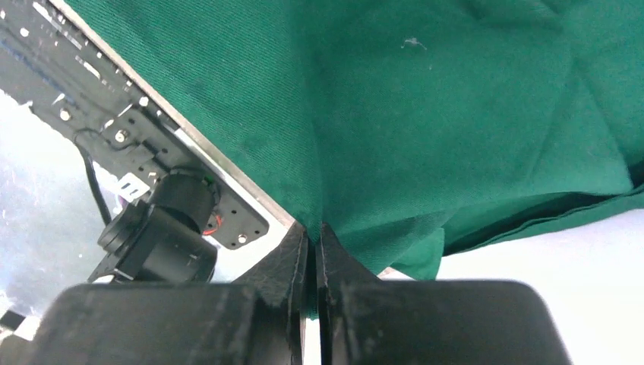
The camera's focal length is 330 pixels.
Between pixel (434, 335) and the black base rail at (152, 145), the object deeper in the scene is the black base rail at (152, 145).
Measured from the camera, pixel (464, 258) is 413 mm away.
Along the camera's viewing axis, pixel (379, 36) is 243 mm out.
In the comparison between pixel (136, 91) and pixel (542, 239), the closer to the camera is pixel (136, 91).
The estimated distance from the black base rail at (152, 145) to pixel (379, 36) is 242 mm.
